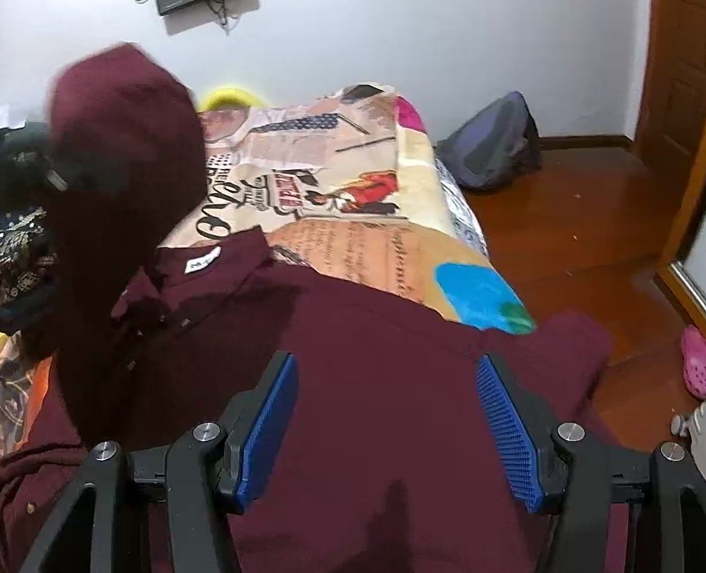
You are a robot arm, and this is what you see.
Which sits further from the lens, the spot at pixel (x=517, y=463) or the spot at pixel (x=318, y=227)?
The spot at pixel (x=318, y=227)
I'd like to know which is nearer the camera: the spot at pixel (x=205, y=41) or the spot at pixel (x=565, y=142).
The spot at pixel (x=205, y=41)
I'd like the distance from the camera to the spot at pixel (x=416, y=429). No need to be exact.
Roughly 219 millimeters
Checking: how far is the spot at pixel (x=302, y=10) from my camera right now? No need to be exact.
Roughly 1128 millimeters
